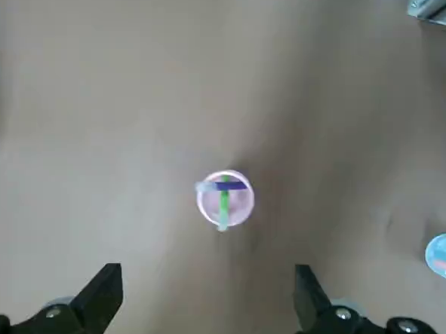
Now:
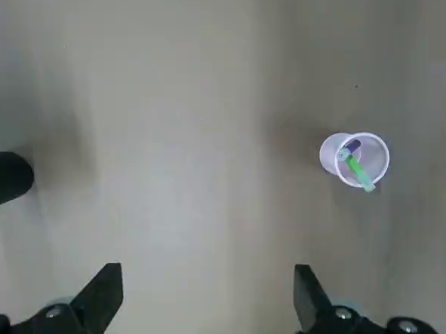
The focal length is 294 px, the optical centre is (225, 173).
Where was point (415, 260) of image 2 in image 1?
[280, 321]
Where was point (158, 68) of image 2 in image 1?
[84, 61]
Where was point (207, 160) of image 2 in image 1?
[104, 159]
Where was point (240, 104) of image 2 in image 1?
[148, 115]
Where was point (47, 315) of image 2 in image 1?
on the gripper
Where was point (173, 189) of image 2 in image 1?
[66, 176]
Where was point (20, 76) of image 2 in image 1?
out of view
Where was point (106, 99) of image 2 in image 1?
[30, 74]
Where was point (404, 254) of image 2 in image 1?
[270, 311]
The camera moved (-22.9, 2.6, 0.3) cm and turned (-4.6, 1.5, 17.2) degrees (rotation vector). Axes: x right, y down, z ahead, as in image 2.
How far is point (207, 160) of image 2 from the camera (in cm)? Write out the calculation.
Match in image 1: (104, 159)
Lens distortion: small
With the camera's turn undone = (104, 159) rotated by (4.6, -1.5, -17.2) degrees = (92, 173)
Parallax in x = 92 − 207 = -115 px
Pixels from centre = 92 − 225 = -133 px
Depth = (focal length × move right − pixels from centre × move ahead) / parallax = (294 × (-22.9) − (-133) × 0.3) / (-115) = (-6732.6 − (-39.9)) / (-115) = -6692.7 / (-115) = 58.2 cm
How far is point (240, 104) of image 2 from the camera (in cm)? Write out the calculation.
Match in image 1: (148, 115)
Lens distortion: small
With the camera's turn undone = (148, 115) rotated by (4.6, -1.5, -17.2) degrees = (121, 117)
Parallax in x = 121 − 240 = -119 px
Pixels from centre = 121 − 225 = -104 px
Depth = (focal length × move right − pixels from centre × move ahead) / parallax = (294 × (-22.9) − (-104) × 0.3) / (-119) = (-6732.6 − (-31.2)) / (-119) = -6701.4 / (-119) = 56.3 cm
